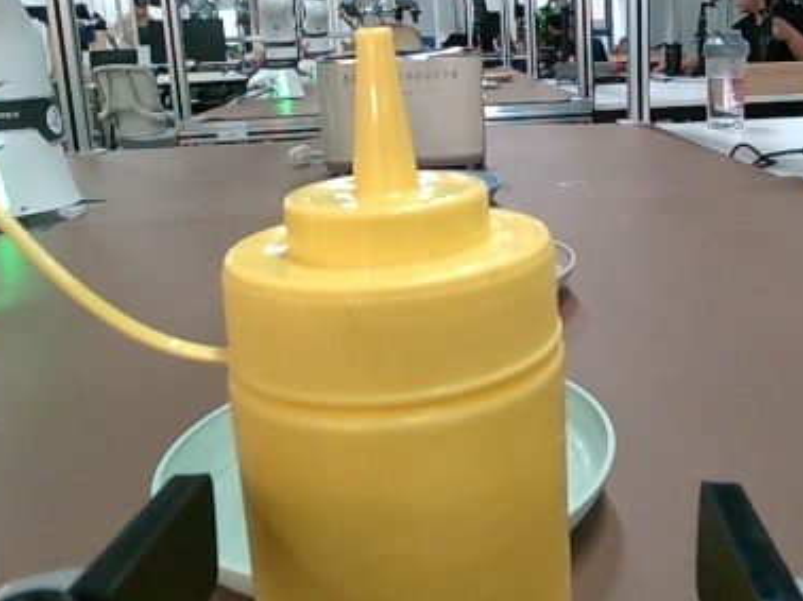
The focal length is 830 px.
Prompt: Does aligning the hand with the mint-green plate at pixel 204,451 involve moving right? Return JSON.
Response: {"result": false}

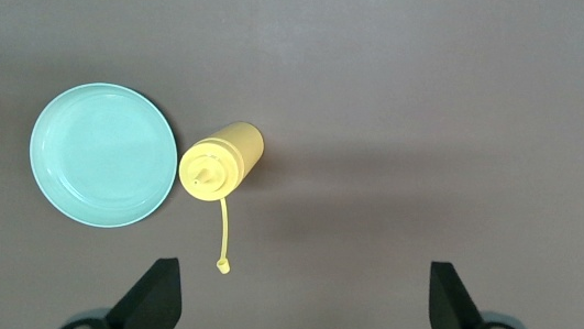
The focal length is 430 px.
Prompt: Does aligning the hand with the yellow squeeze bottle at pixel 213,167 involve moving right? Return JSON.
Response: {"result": false}

